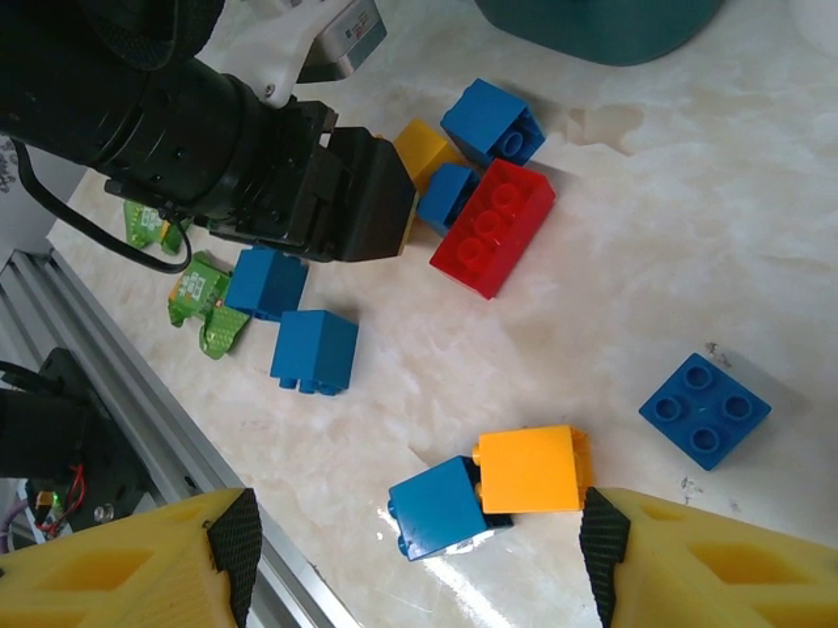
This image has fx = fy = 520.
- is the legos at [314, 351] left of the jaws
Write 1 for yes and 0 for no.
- 1
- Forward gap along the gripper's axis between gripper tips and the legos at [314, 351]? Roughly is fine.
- 17 cm.
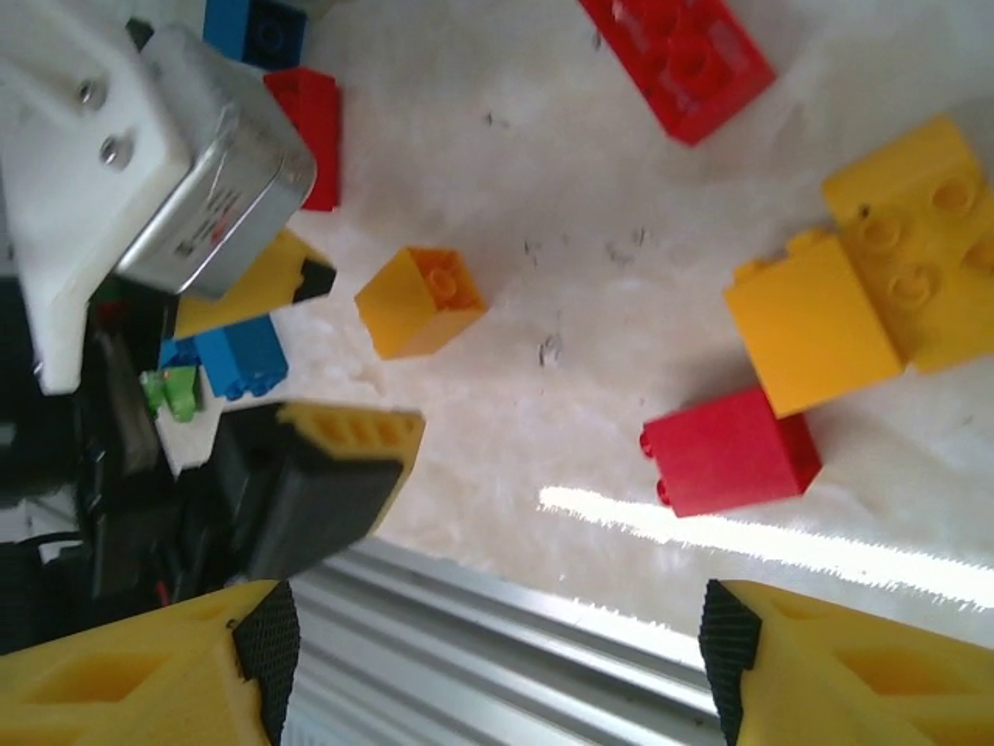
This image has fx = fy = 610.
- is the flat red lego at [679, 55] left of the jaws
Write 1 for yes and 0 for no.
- 0
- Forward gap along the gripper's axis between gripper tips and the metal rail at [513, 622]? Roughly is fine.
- 13 cm.
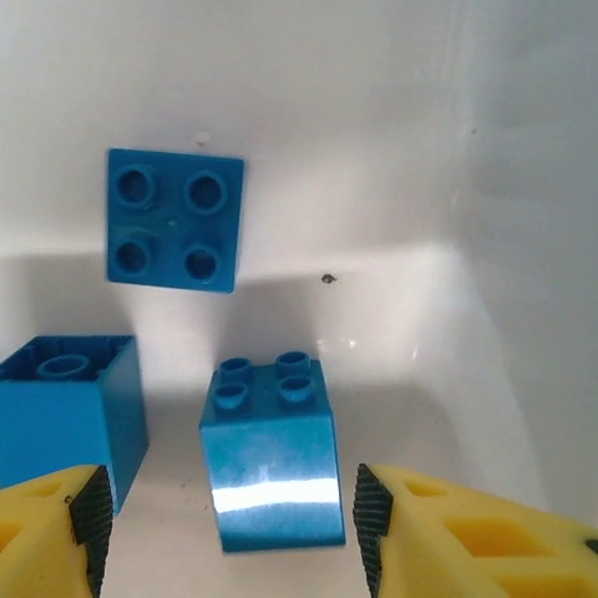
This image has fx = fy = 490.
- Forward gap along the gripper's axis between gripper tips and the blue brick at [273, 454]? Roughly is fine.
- 2 cm.
